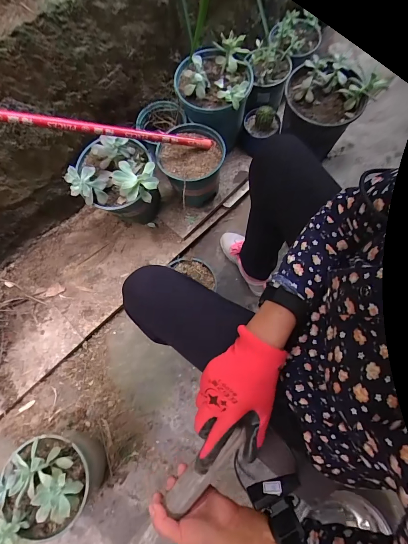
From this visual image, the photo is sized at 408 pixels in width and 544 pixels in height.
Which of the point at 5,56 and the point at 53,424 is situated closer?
the point at 5,56

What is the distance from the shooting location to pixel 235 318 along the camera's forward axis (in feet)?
1.691

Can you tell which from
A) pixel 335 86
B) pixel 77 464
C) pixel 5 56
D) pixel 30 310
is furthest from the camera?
pixel 30 310

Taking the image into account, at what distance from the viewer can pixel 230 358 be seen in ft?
1.277

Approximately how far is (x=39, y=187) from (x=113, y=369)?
1.791 ft

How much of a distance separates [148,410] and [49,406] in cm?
28.7

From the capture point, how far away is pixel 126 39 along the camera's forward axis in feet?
2.184

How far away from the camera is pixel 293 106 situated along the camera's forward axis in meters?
0.802

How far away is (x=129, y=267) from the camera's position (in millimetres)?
929

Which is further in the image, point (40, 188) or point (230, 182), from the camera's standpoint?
point (230, 182)

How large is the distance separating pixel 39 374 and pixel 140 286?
0.563 metres

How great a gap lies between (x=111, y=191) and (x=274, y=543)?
755 millimetres

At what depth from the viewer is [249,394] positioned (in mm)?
357

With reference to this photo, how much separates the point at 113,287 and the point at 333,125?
2.495 feet

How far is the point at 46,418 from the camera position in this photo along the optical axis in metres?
0.845

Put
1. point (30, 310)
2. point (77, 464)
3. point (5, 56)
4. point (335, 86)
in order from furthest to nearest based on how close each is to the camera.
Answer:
1. point (30, 310)
2. point (335, 86)
3. point (77, 464)
4. point (5, 56)

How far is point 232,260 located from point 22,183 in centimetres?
61.2

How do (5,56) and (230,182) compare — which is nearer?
(5,56)

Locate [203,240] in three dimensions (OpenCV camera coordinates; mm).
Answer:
(-2, -102, 985)

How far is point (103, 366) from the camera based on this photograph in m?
0.890

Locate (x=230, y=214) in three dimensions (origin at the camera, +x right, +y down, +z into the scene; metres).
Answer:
(0.084, -0.185, 0.985)

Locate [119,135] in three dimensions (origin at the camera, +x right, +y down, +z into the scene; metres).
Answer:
(-0.195, -0.313, 0.707)

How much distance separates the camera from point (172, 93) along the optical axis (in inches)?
33.54
